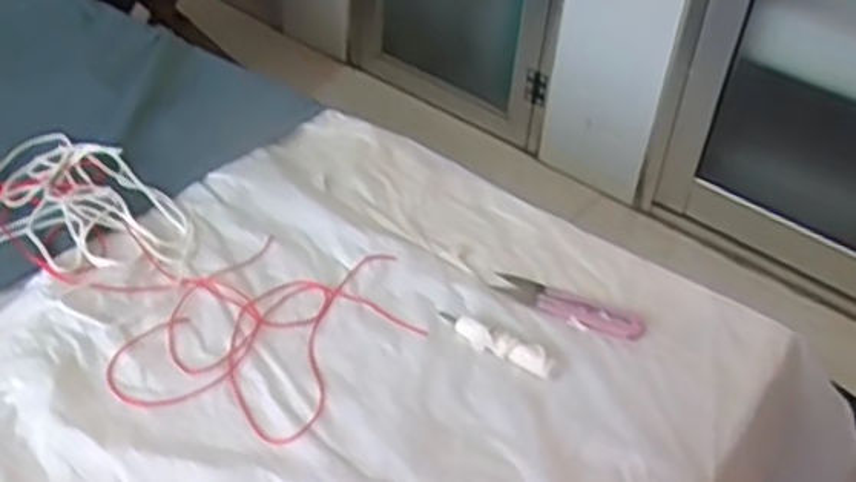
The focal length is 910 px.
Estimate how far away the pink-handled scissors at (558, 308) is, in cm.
59.8
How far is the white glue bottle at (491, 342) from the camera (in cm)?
56.0
